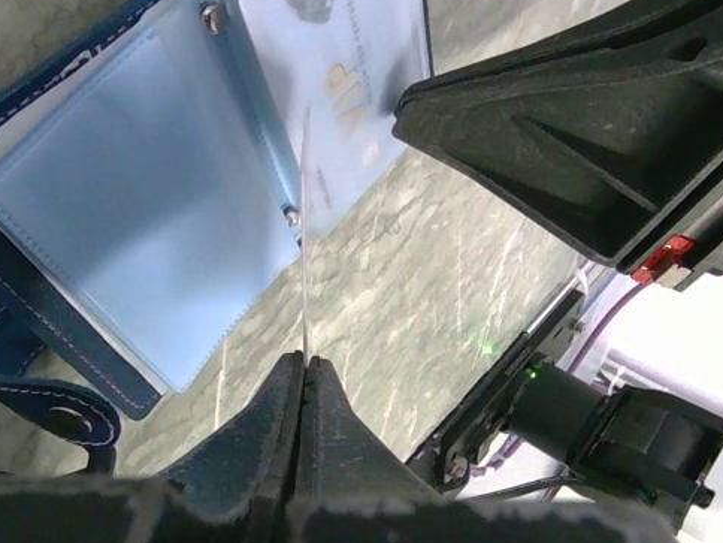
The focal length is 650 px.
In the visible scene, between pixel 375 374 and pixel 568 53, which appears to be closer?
pixel 568 53

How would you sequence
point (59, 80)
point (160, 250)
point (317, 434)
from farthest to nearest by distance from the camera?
point (160, 250), point (59, 80), point (317, 434)

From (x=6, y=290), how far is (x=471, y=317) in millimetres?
290

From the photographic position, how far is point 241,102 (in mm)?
165

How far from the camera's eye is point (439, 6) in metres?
0.23

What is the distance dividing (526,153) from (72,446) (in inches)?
6.34

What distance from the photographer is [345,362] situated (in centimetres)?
29.3

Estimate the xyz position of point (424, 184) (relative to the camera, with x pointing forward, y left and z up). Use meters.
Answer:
(0.280, -0.027, 0.037)

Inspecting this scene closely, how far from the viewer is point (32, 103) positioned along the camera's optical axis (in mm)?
126

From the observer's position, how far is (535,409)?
0.48m

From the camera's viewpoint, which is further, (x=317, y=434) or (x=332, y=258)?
(x=332, y=258)

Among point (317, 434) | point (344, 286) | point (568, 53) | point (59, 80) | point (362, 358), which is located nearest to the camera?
point (317, 434)

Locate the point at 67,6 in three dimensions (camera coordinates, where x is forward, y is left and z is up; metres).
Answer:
(0.132, 0.061, 0.055)

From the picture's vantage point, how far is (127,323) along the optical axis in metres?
0.16

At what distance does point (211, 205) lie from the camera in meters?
0.17

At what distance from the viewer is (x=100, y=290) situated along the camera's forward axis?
0.15m

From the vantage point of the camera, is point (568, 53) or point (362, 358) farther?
point (362, 358)

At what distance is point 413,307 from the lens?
0.32 meters

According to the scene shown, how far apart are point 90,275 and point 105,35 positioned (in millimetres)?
53

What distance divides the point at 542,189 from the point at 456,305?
0.17 m

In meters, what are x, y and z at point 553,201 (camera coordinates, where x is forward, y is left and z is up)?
(0.204, -0.060, 0.022)

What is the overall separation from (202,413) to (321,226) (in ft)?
0.26

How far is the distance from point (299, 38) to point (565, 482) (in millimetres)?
401
